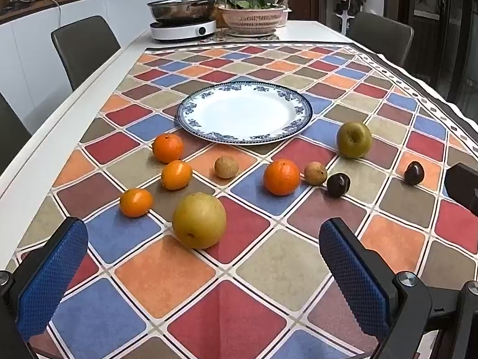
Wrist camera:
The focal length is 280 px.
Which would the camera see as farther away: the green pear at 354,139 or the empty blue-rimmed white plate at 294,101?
The empty blue-rimmed white plate, it's more distant.
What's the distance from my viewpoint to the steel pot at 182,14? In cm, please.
About 90.8 centimeters from the camera.
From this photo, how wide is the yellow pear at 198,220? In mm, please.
Something like 46 millimeters.
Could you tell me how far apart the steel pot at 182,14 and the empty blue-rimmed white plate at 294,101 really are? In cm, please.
Approximately 61.9 centimeters.
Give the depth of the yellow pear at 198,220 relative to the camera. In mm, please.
About 227 millimeters from the camera.
